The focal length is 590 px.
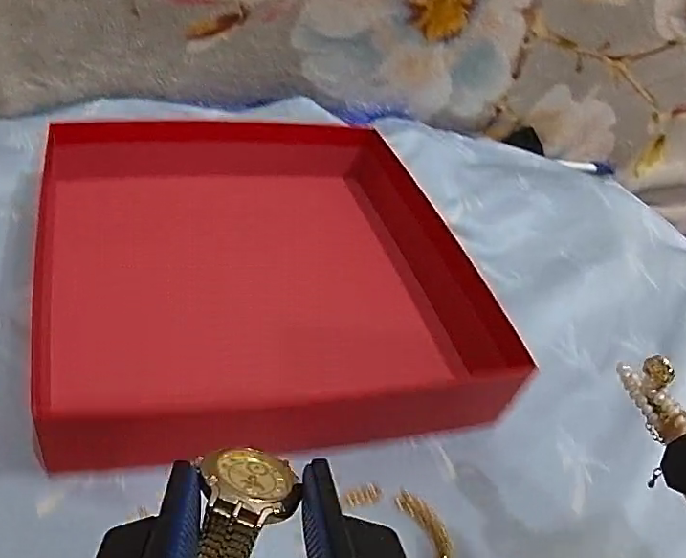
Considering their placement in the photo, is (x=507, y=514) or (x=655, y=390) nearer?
(x=655, y=390)

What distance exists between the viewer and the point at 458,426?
30.1cm

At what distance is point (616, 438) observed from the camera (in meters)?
0.333

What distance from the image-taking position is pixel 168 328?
30.9 centimetres

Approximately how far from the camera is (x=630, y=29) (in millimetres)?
520

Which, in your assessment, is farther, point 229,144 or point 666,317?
point 666,317

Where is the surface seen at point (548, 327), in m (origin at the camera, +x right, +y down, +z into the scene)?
(0.149, 0.033, 0.405)

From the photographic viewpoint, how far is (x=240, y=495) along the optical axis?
115 millimetres

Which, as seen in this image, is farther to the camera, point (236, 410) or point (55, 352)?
point (55, 352)

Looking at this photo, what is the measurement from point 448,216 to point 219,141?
0.185 meters

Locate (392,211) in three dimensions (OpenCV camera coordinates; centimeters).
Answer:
(3.6, -4.9, 42.3)

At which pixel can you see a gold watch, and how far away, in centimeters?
(244, 482), 11.8 centimeters

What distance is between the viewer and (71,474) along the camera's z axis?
224 mm

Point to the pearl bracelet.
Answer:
(655, 396)

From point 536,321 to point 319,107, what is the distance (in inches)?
10.19

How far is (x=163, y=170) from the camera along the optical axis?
40.6 cm

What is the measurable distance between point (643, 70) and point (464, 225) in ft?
1.032

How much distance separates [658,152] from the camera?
0.635m

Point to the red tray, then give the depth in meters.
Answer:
[277,415], 0.239 meters

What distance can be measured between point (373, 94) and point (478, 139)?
0.123 m
